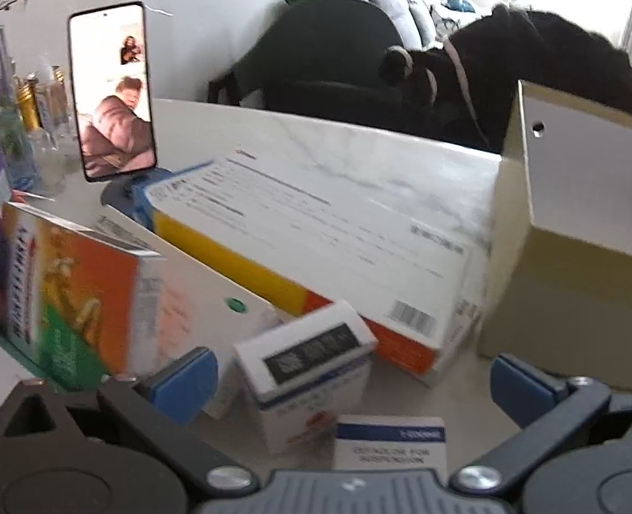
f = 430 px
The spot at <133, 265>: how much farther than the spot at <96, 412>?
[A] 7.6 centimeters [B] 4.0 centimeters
A
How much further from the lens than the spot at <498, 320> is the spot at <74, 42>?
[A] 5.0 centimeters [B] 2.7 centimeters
A
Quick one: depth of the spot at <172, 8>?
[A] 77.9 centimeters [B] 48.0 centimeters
A
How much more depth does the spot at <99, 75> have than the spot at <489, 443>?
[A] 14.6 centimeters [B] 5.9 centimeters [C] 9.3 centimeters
C
